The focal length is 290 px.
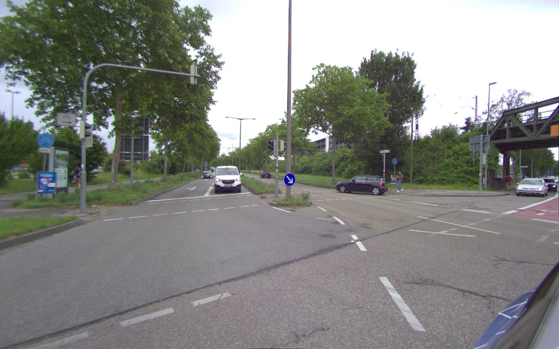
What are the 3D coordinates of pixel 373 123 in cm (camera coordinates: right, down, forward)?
(937, -439, 2760)

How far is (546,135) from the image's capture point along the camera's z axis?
28.4 metres

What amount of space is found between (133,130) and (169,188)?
24.5 feet

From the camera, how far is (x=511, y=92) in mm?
60498

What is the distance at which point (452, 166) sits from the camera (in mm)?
31583

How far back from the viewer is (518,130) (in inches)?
1265

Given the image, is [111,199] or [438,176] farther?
[438,176]

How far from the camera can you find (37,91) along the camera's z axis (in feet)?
46.2

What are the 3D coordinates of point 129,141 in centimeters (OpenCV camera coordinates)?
(-1022, -201, 2017)

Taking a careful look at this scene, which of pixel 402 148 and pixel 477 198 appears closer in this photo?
pixel 477 198

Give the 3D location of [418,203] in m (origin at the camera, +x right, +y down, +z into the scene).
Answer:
(7.53, 1.65, 15.22)

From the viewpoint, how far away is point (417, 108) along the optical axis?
116 feet

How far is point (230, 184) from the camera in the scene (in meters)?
18.9

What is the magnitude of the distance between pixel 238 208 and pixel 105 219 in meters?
4.64

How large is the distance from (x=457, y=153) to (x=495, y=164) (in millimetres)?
3847

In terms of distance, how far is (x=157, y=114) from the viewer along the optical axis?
27.6 meters

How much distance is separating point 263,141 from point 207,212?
5294 cm

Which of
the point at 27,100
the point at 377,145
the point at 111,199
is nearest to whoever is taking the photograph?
the point at 111,199

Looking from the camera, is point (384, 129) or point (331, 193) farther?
point (384, 129)

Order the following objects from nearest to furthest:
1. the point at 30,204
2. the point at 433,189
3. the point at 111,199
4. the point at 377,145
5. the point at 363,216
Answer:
the point at 363,216 → the point at 30,204 → the point at 111,199 → the point at 433,189 → the point at 377,145

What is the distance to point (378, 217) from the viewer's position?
10.0 meters

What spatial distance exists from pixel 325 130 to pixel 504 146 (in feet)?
84.1

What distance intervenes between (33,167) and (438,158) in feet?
132
